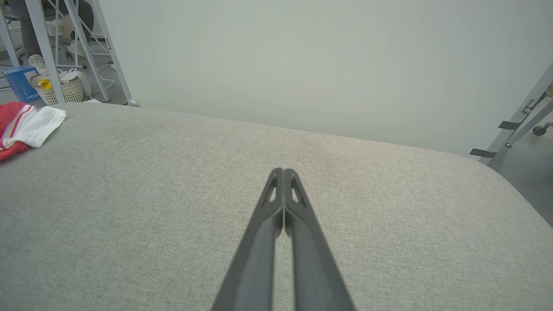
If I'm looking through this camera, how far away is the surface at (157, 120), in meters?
The camera is 0.419 m from the surface at (157, 120).
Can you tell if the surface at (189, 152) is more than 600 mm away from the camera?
no
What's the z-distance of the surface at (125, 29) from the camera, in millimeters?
589 mm or so.
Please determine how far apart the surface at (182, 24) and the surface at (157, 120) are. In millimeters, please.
About 293 mm apart.
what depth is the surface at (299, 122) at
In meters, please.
Looks like 0.613 m.
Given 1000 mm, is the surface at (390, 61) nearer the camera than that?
yes
